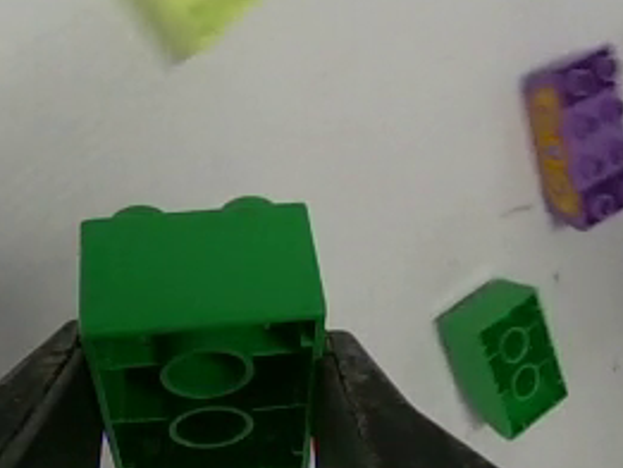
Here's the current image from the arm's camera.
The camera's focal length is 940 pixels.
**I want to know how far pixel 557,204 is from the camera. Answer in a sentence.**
From the look of it, pixel 557,204 is 36.4 cm from the camera.

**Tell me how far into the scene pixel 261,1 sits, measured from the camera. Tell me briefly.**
Pixel 261,1 sits 29.2 cm from the camera.

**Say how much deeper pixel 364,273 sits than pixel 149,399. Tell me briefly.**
Relative to pixel 149,399, pixel 364,273 is further back by 18.6 cm.

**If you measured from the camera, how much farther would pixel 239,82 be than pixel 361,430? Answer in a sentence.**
The additional distance from the camera to pixel 239,82, beyond pixel 361,430, is 19.2 cm.

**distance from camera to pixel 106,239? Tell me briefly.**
The image puts pixel 106,239 at a depth of 13.1 cm.

